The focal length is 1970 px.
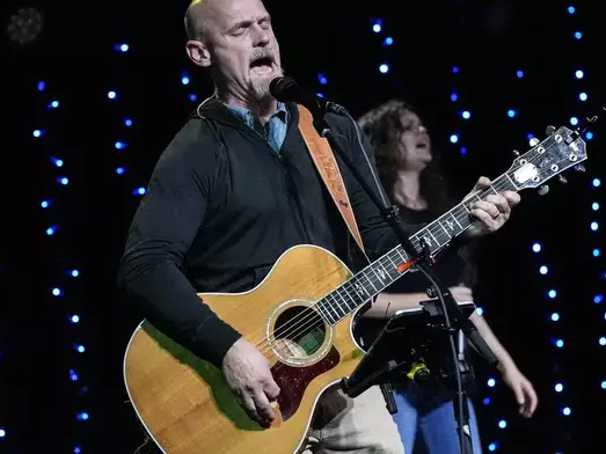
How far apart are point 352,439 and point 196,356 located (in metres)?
0.58

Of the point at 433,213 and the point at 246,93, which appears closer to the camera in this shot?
the point at 246,93

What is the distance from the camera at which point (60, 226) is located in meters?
8.19

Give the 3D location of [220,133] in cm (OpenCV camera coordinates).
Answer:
(-26, -29, 621)

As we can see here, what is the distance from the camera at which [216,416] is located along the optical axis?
568 centimetres

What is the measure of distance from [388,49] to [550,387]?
1888mm

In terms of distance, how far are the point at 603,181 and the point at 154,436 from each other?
453cm

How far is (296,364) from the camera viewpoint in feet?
18.6

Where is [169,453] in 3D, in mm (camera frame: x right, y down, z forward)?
(-381, 648, 5630)

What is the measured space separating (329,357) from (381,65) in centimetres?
356

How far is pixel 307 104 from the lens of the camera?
5.37 metres

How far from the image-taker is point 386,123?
28.8 feet

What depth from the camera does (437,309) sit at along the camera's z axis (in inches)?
200

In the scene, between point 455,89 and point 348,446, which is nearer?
point 348,446

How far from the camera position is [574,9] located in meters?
9.62

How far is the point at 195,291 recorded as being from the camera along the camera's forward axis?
5719 mm

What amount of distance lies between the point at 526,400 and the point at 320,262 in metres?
2.50

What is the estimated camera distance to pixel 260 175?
611 centimetres

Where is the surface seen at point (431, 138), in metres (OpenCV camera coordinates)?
(0.60, -0.41, 9.14)

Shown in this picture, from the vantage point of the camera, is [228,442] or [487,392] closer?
[228,442]

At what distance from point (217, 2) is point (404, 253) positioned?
3.68 ft
